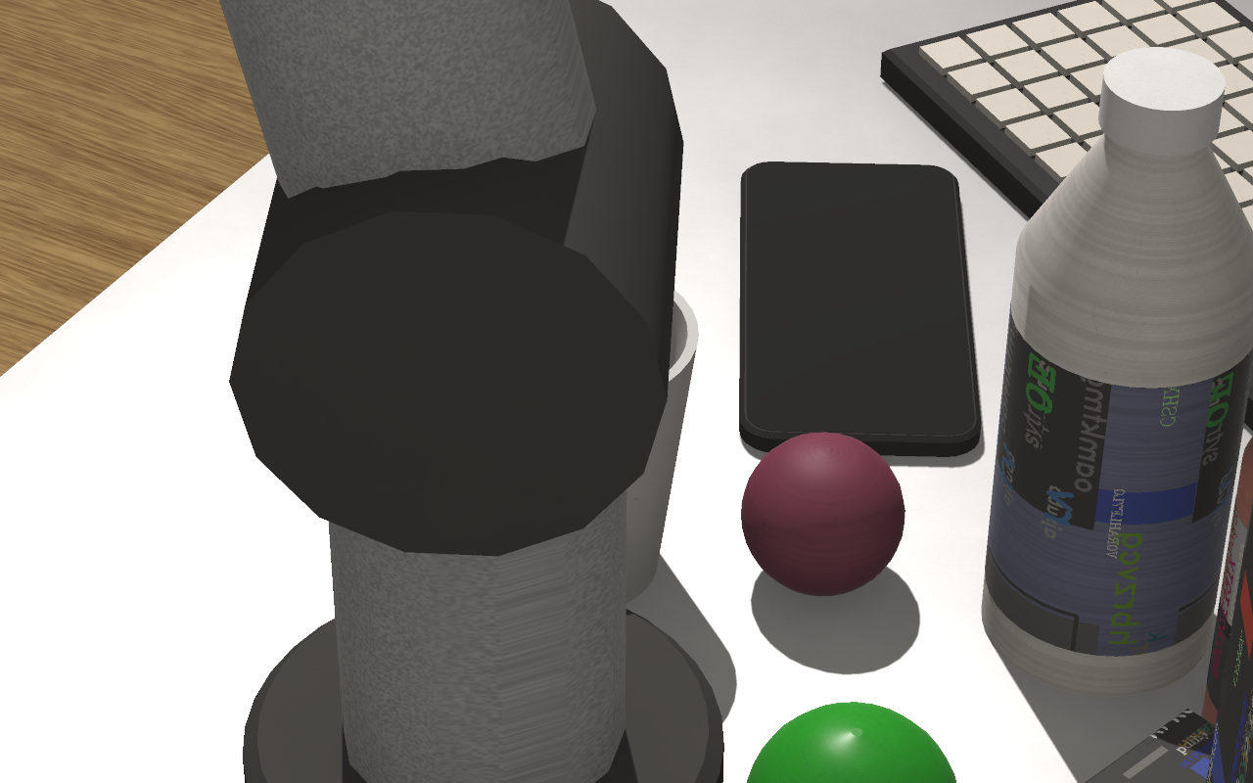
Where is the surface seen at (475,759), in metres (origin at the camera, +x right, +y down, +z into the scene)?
(-0.037, 0.089, 0.758)

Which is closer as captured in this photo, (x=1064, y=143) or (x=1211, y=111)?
(x=1211, y=111)

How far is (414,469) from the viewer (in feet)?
2.246

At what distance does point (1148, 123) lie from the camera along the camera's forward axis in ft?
2.522

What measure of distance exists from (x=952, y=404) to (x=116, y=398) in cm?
25.6

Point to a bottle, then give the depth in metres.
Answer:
(1123, 394), 0.797 metres

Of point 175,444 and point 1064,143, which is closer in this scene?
point 175,444

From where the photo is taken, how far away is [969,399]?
3.125ft

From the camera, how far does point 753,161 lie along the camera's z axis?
1.072 metres

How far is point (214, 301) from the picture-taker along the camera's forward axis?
100.5cm

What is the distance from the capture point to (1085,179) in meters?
0.791

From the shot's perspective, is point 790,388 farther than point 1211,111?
Yes

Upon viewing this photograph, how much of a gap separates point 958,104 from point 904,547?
0.222 m

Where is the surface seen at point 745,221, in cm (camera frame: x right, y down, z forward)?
(3.9, -5.6, 102.9)

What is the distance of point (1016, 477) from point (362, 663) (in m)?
0.190

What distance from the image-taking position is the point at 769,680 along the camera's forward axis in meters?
0.865

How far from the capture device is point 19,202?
8.626ft

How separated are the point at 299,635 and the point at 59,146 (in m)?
1.883
